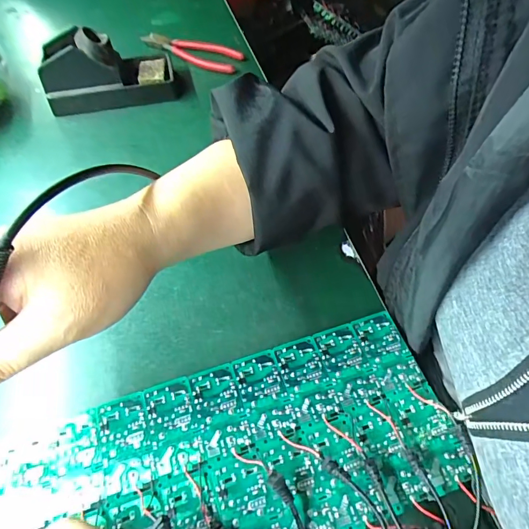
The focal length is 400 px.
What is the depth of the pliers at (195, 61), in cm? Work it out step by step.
Edge pixels: (141, 39), (245, 59)
True size across the line of sight ≈ 15.3 cm
Apparent size = √((245 − 141)² + (59 − 39)²) = 106 px
Depth = focal length × true size ÷ apparent size = 400 × 15.3 ÷ 106 = 57.7 cm
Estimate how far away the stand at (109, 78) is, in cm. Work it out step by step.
Edge pixels: (39, 76), (169, 58)
True size across the line of sight ≈ 16.4 cm
Apparent size = √((169 − 39)² + (76 − 58)²) = 131 px
Depth = focal length × true size ÷ apparent size = 400 × 16.4 ÷ 131 = 50.1 cm
